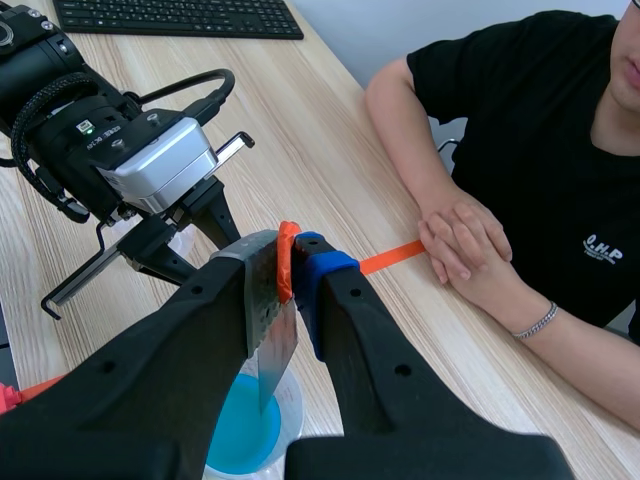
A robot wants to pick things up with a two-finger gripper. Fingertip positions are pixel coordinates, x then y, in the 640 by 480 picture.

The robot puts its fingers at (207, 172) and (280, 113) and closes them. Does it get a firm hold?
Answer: No

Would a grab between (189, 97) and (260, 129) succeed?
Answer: Yes

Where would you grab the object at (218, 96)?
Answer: [[202, 110], [244, 126]]

